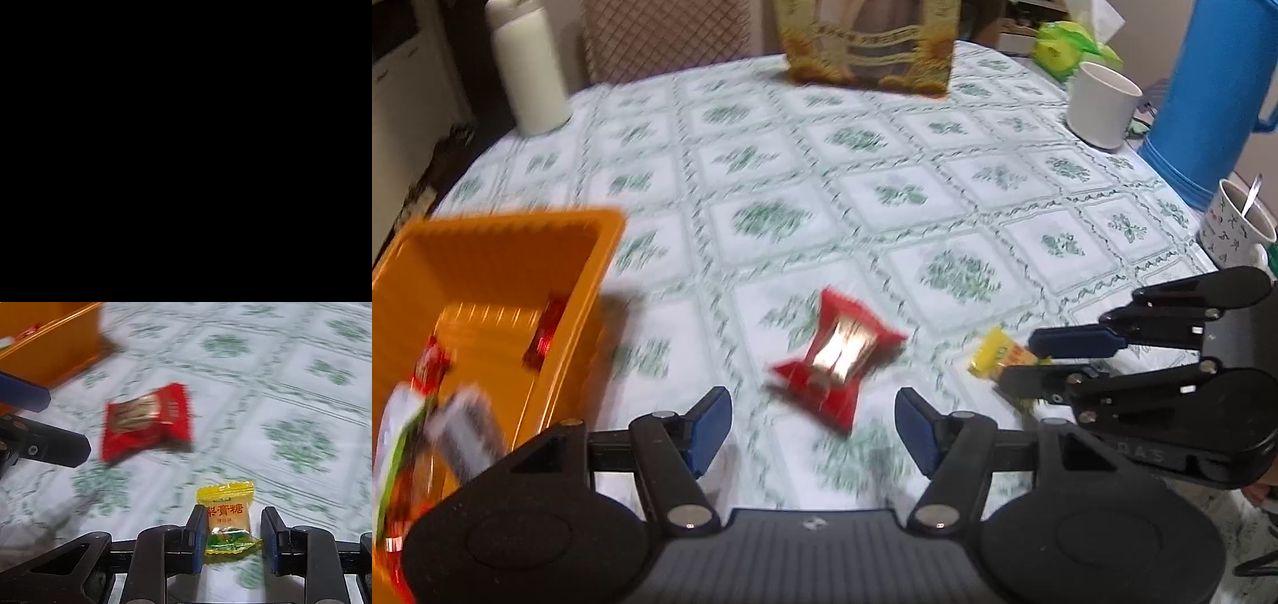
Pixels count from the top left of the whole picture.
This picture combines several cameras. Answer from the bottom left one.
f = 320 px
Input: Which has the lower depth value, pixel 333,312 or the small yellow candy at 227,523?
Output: The small yellow candy at 227,523 is nearer the lens.
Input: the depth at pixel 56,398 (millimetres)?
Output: Pixel 56,398 sits about 281 millimetres away.
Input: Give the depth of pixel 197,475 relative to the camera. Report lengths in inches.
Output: That's 7.8 inches.
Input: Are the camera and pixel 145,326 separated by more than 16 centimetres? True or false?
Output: True
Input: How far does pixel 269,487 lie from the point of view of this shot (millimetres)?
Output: 185 millimetres from the camera.
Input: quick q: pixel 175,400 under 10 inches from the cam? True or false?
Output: True
